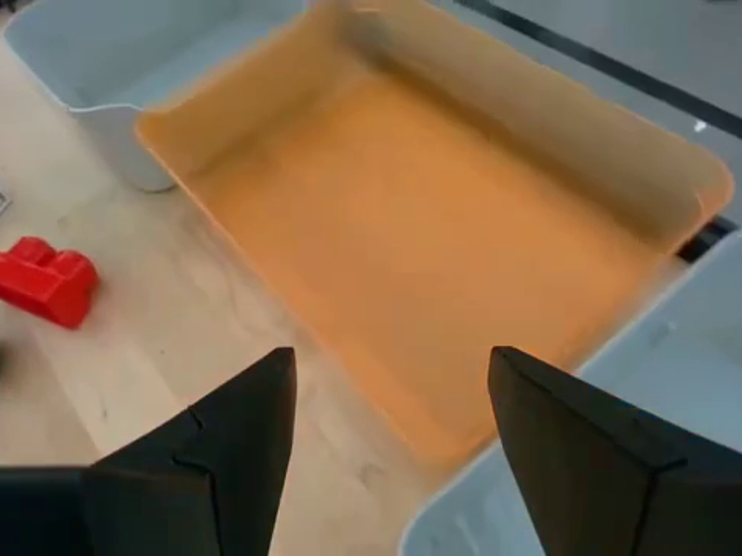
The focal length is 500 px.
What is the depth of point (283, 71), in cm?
32.5
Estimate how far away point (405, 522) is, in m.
0.221
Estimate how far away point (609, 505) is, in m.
0.065
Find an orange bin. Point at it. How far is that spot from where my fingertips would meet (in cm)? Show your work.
Where the fingertips would meet: pixel (392, 365), depth ≈ 10.9 cm
Orange bin: pixel (459, 209), depth ≈ 29.9 cm
Ahead = object depth - fingertip depth = 29.9 - 10.9 = 19.0 cm
Right of the fingertips ≈ 5.9 cm
Down from the fingertips ≈ -6.2 cm
Distance = √(ahead² + right² + down²) = √(19.0² + 5.9² + (-6.2)²) = 20.8 cm
